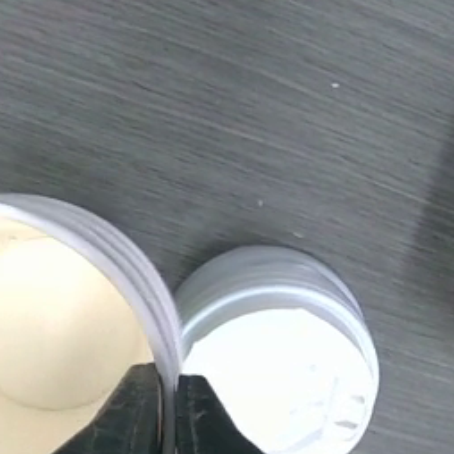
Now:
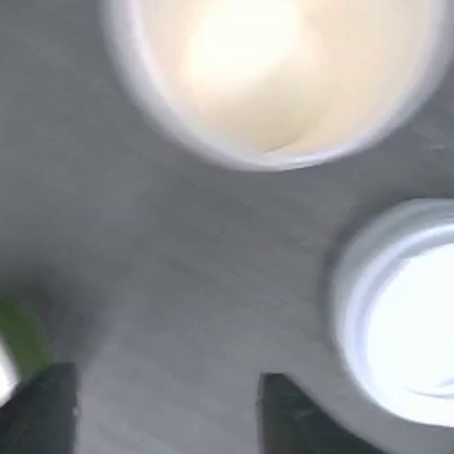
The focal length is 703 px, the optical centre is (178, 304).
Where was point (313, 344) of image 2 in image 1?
hidden
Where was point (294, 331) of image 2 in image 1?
hidden
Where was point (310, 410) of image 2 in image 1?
on the gripper
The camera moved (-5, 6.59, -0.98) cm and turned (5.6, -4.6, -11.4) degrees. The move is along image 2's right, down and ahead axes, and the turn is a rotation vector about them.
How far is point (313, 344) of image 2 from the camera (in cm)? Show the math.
Same point in image 1: hidden, so can't triangulate
Estimated depth ≈ 31.8 cm
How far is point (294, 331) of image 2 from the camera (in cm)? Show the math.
Same point in image 1: hidden, so can't triangulate
Estimated depth ≈ 31.8 cm
